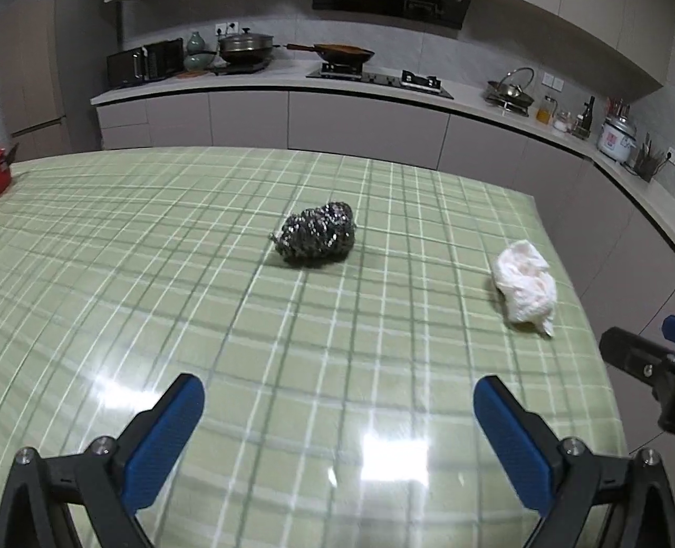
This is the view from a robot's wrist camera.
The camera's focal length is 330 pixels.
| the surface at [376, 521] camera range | 13.7 centimetres |
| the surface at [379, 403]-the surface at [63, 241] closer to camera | the surface at [379, 403] |
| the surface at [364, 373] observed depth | 21.1 centimetres |
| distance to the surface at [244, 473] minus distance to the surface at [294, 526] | 2.0 centimetres |
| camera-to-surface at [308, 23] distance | 150.1 centimetres |
